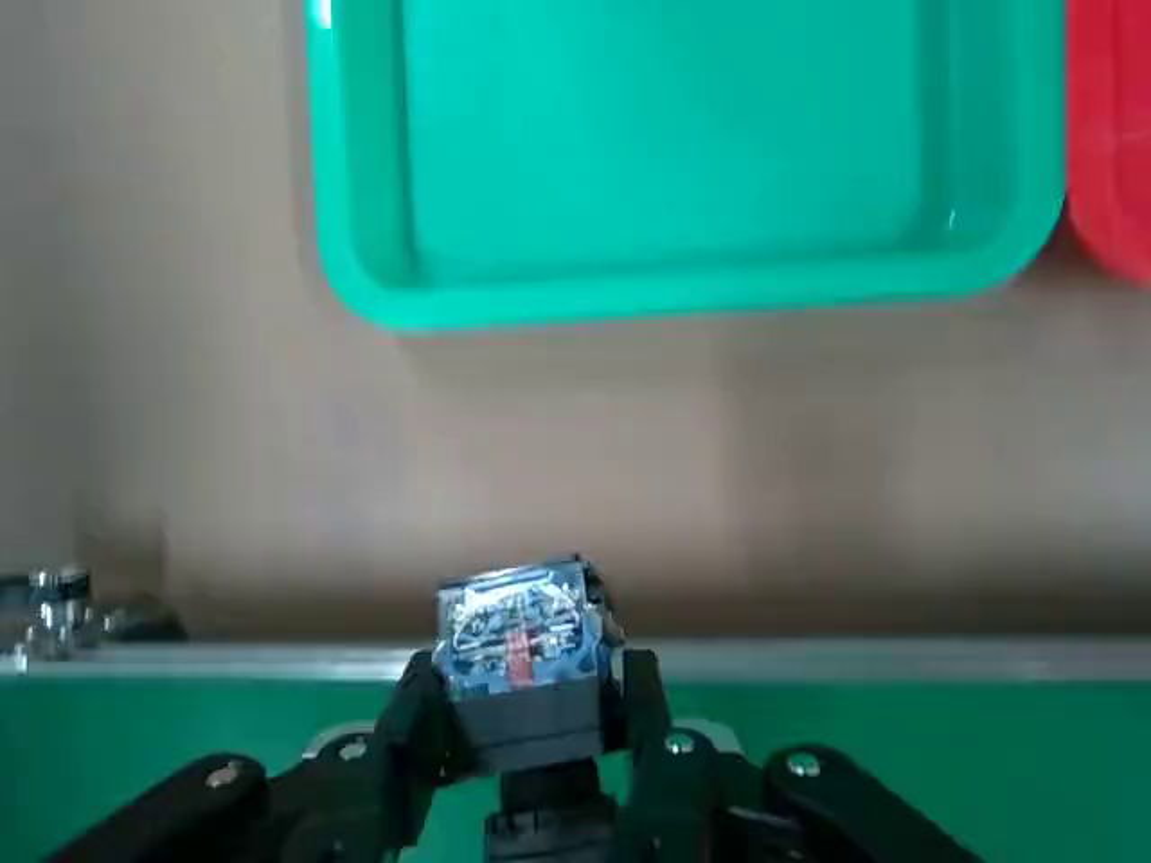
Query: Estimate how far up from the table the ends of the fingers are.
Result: About 13.2 centimetres.
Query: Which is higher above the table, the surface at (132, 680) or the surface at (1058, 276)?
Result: The surface at (132, 680).
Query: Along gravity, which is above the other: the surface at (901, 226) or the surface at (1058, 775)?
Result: The surface at (1058, 775).
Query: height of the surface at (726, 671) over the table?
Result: About 7.0 centimetres.
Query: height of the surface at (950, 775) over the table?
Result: About 6.9 centimetres.
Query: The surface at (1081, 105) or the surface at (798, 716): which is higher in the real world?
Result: The surface at (798, 716).
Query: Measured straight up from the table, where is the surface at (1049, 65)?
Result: About 2.7 centimetres.
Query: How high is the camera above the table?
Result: About 28.2 centimetres.
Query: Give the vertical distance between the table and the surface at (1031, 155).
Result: About 2.6 centimetres.
